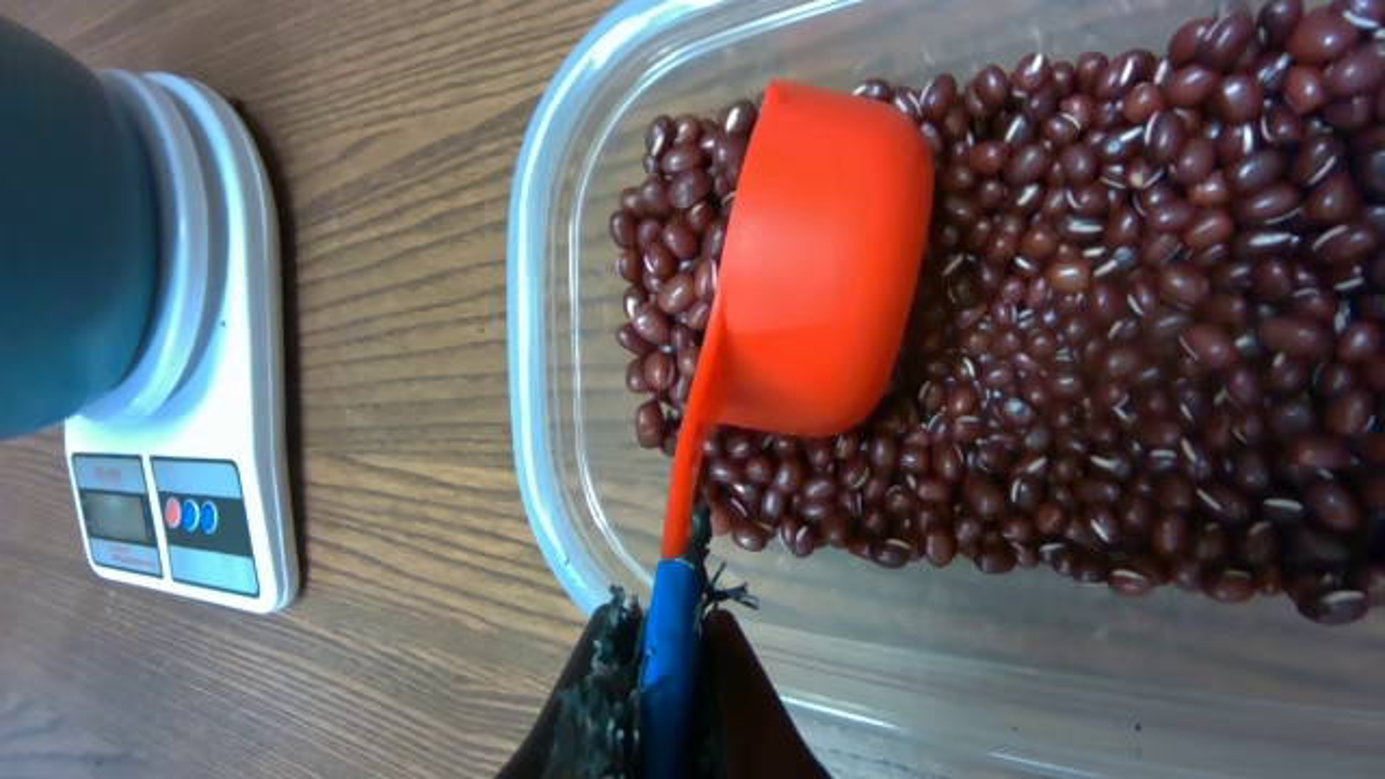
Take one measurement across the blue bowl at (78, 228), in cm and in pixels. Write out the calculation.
Physical size ≈ 12.0 cm
Edges: (78, 63), (78, 410)
Size in pixels = 410 - 63 = 347 px
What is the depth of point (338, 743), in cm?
27.3
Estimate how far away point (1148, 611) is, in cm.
14.4
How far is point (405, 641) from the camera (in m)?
0.253
